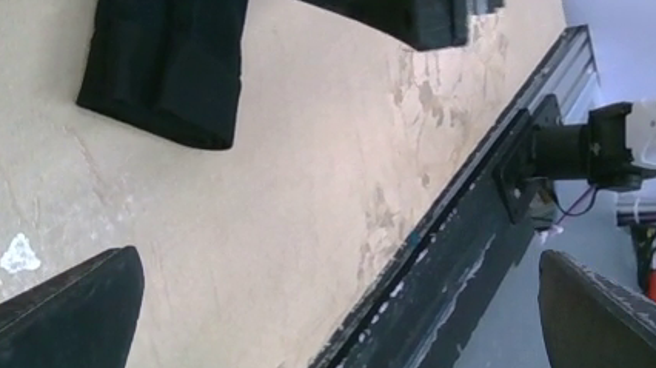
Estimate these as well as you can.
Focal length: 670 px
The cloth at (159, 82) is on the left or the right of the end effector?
left
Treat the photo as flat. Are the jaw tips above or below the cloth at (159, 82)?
below
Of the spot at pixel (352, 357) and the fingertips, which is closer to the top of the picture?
the fingertips
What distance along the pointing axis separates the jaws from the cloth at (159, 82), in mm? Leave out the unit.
160
